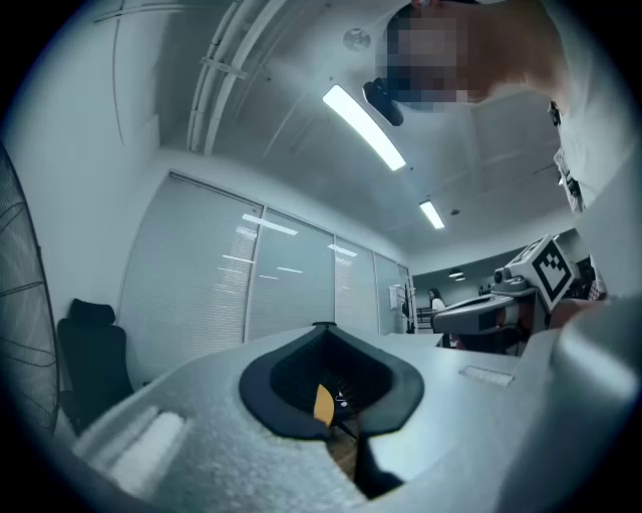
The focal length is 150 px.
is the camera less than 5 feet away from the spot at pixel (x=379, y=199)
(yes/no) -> No.
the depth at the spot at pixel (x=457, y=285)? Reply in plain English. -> It's 13.1 feet away.
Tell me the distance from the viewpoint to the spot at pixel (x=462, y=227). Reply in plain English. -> The spot at pixel (x=462, y=227) sits about 10.3 feet away.
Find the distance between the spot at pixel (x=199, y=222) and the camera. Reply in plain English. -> Roughly 3.8 feet.
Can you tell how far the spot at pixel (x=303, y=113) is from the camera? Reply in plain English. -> I'd estimate 5.6 feet.
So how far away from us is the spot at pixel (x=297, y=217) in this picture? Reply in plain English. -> Looks like 6.2 feet.
